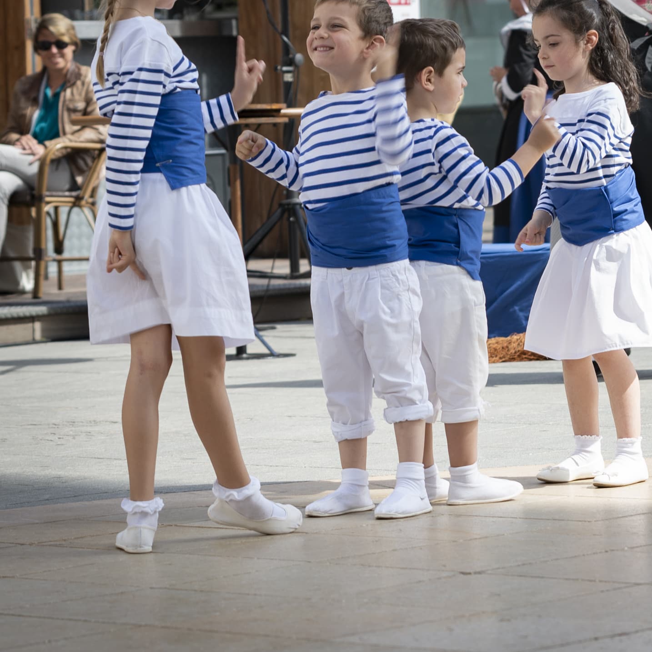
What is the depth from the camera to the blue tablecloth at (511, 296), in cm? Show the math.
Opposite edges: (508, 243), (508, 336)
True size across the line of sight: about 39.6 cm
Size in the image = 336 - 243 = 93 px
Focal length: about 3370 px
Depth = focal length * true size / size in the image = 3370 * 39.6 / 93 = 1435.0 cm
